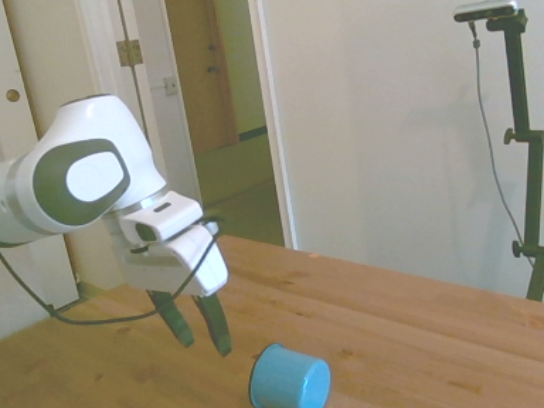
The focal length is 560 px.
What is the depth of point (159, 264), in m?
0.69
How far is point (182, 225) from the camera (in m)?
0.63
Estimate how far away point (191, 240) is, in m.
0.64
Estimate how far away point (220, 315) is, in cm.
69.2
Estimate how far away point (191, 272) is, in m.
0.64
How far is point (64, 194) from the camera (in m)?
0.56
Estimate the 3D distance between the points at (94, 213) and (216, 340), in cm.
22.6
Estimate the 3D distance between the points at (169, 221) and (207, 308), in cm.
12.4
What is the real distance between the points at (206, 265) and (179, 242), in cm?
4.0
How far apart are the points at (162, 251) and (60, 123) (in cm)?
18.4
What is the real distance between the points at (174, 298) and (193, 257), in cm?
15.8
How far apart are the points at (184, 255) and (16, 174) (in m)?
0.19
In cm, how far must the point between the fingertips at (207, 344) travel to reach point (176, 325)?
5.3
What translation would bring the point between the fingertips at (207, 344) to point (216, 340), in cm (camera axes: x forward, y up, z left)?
-4.6, 1.9, -1.9
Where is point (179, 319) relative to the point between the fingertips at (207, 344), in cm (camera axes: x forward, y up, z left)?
2.1, 2.8, 4.2
